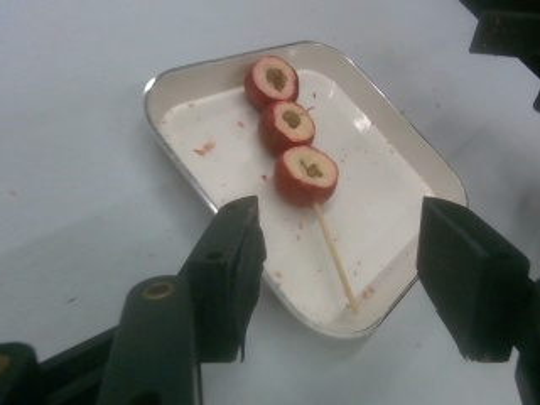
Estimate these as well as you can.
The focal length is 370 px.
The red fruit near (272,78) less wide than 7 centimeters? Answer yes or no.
Yes

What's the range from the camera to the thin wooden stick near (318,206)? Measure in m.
0.178

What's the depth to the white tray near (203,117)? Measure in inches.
7.4

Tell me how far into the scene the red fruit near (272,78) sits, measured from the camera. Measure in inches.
8.0

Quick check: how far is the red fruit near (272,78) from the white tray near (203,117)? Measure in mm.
45

